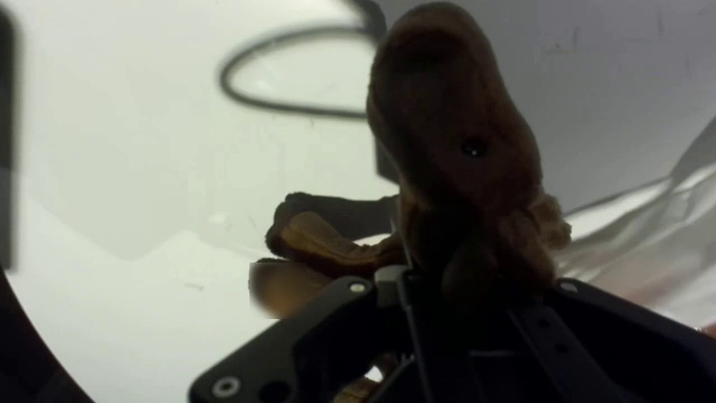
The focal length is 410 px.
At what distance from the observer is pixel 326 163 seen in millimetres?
234

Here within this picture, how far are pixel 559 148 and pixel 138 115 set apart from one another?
8.91 inches

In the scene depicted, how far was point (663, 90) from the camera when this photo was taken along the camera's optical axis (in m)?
0.188

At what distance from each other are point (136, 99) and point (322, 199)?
0.115m

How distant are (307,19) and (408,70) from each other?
0.112 m

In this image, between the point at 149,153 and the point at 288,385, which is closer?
the point at 288,385

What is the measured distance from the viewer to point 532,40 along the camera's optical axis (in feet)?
0.593

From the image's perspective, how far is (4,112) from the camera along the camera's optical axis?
235mm

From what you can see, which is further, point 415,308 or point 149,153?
point 149,153

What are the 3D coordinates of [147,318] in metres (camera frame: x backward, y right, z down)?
(-0.342, -0.178, 0.094)

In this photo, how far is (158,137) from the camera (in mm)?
234

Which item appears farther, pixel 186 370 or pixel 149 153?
pixel 186 370

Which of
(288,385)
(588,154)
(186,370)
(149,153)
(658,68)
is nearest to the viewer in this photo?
(288,385)

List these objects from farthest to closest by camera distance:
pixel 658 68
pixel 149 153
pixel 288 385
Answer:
pixel 149 153, pixel 658 68, pixel 288 385

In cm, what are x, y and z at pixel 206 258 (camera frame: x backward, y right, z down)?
(-29.0, -11.0, 3.8)

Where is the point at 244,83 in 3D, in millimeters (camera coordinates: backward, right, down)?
(-210, -60, -62)

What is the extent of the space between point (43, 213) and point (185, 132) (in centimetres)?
13.7

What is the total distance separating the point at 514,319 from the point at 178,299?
291 millimetres

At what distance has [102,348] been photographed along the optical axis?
0.378 meters

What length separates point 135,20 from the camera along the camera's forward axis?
19.6cm

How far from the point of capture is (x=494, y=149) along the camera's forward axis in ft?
0.335

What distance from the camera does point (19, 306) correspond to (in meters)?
0.351

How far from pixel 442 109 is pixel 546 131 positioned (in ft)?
0.431
